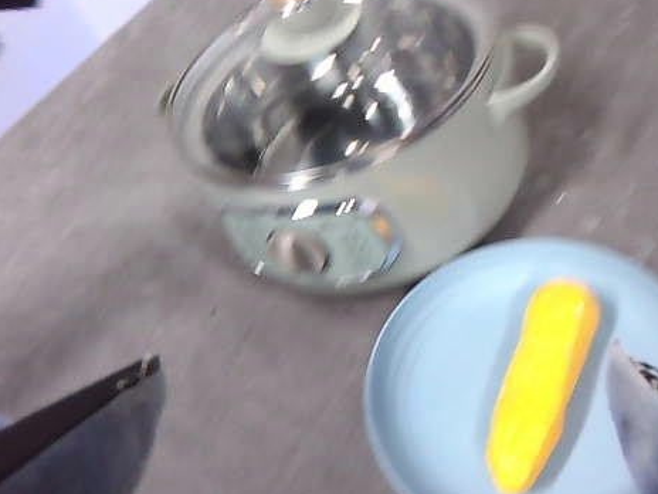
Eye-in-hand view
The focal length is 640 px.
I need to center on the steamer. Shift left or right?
left
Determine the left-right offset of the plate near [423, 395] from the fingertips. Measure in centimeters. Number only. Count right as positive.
+2.1
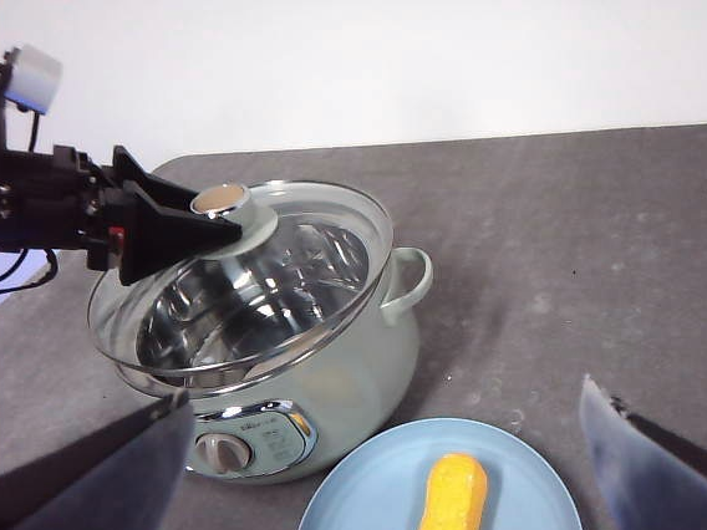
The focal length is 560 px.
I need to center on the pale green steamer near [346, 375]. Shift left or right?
left
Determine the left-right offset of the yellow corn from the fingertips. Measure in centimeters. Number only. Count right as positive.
+4.1
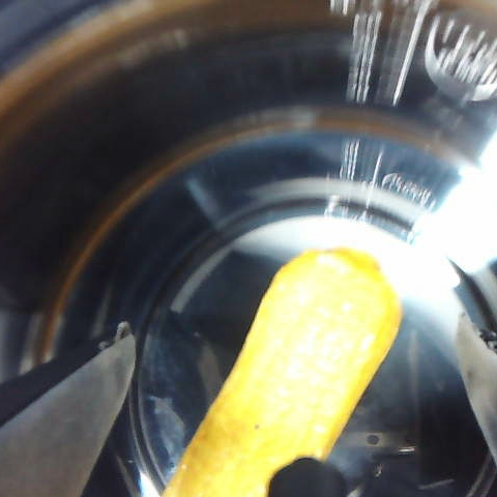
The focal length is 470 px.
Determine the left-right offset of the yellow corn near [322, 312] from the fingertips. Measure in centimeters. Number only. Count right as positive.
+0.7
